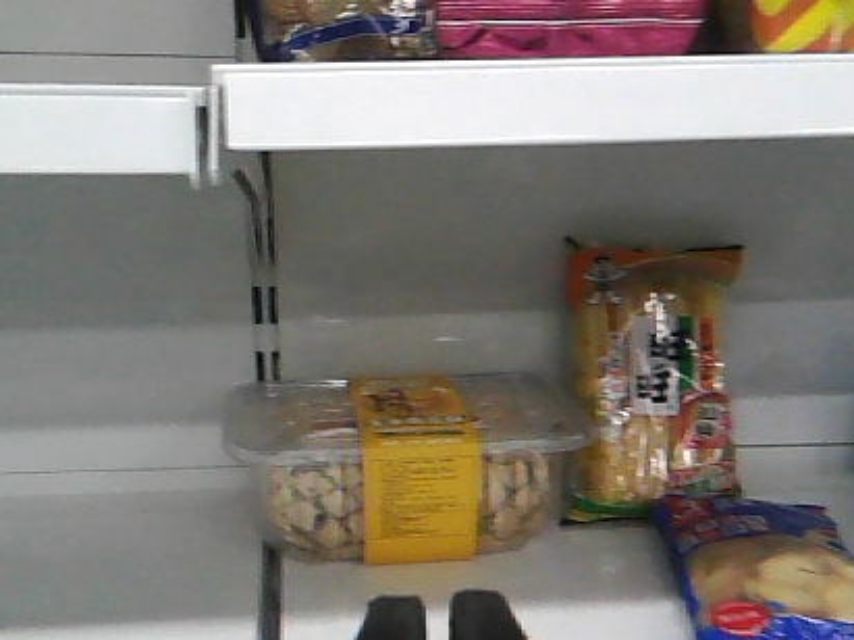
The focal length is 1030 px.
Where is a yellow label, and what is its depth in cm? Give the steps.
Position in the image: (416, 424)
Edges: (365, 473), (481, 462)
Size in pixels = sqrt((481 - 365)**2 + (473 - 462)**2) = 117 px
True size ~ 7.2 cm
Depth = focal length * true size / size in pixels = 1030 * 7.2 / 117 = 63.4 cm
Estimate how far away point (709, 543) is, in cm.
63.3
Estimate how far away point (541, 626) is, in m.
0.601
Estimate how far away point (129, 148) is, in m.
0.383
